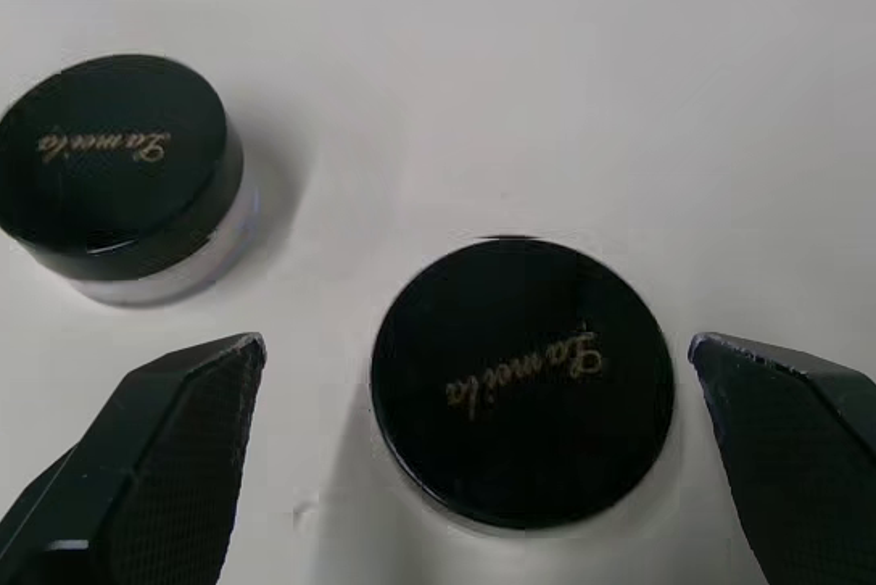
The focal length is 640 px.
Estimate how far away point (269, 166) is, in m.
0.156
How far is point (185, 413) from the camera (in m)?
0.070
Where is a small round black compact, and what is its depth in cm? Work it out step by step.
Pixel: (524, 366)
Edges: (416, 277), (629, 491)
Size in the image = √((629 - 416)² + (491 - 277)²) = 302 px
Real size ≈ 5.0 cm
Depth = focal length × real size / size in the image = 640 × 5.0 / 302 = 10.6 cm
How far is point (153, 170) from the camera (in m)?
0.126
